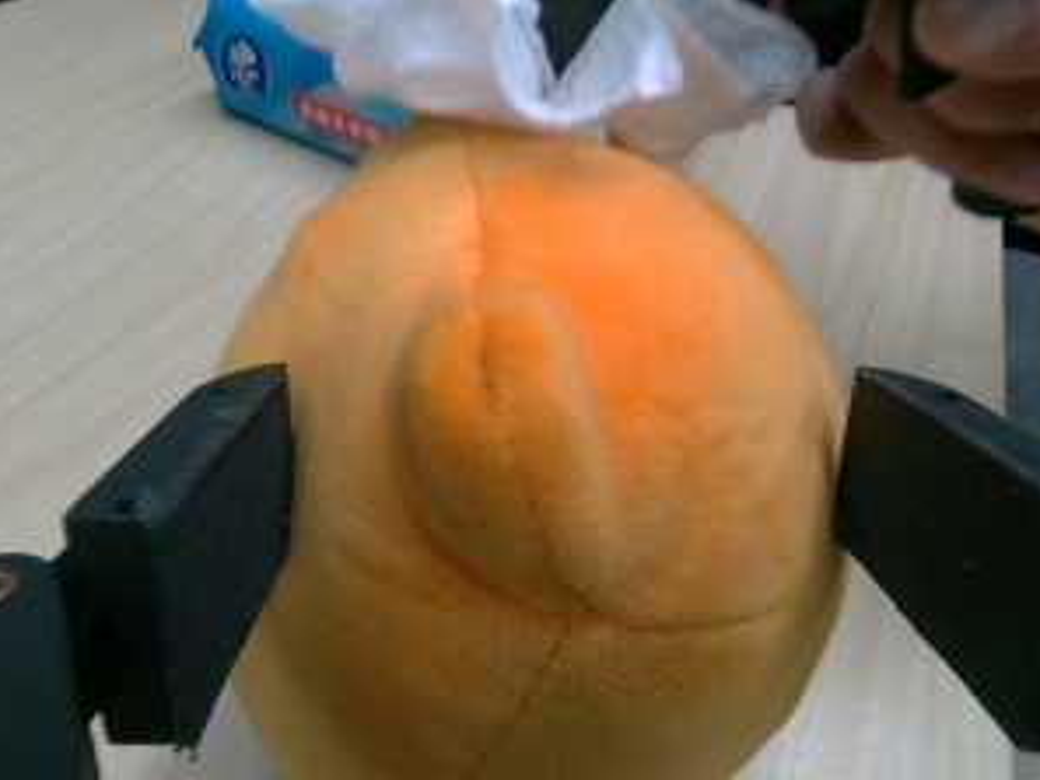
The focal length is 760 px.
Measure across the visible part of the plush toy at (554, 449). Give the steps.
Actual span ≈ 6.6 cm
Edges: (299, 449), (835, 449)
Apparent span = 835 − 299 = 536 px
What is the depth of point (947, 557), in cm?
7.8
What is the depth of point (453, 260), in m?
0.100
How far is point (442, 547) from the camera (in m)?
0.081
